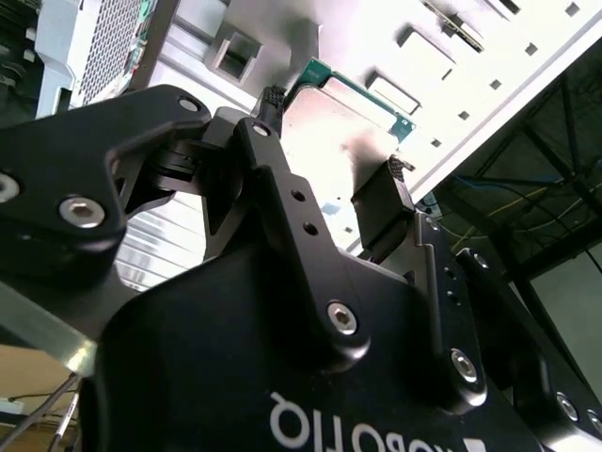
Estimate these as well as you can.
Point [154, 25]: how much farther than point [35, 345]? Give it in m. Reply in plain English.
Looks like 0.259 m.

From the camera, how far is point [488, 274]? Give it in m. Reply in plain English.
0.117 m or so.

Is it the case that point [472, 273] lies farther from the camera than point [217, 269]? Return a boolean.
True

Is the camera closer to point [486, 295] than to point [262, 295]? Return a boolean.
False

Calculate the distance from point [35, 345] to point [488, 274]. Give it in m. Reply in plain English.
About 0.118 m, straight-line.

